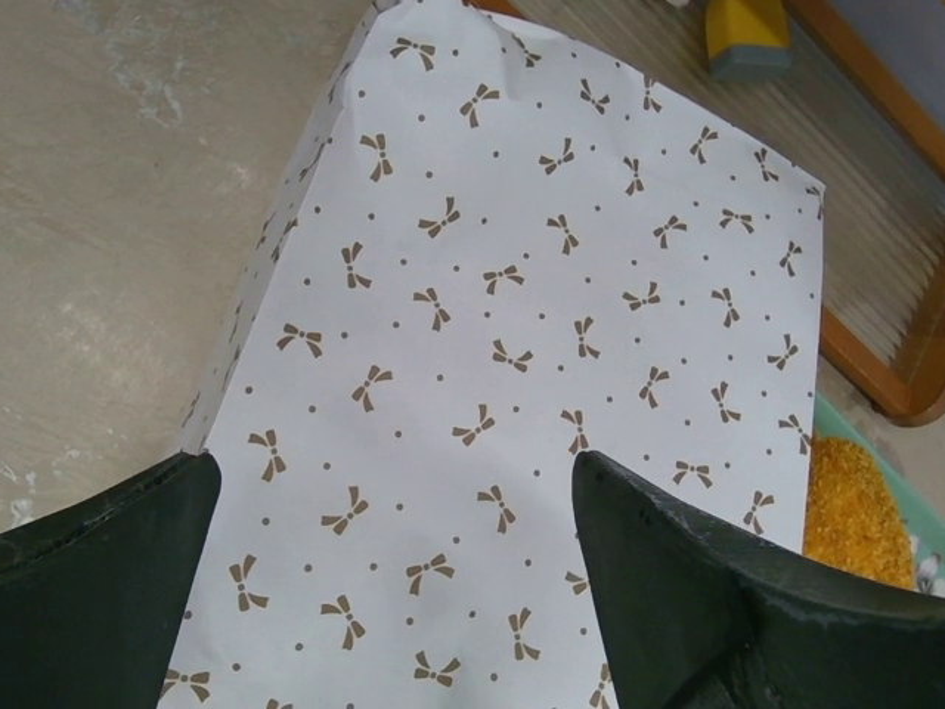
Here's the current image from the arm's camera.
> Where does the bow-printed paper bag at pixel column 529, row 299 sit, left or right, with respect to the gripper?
right
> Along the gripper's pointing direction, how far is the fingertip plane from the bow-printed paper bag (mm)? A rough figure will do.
113 mm
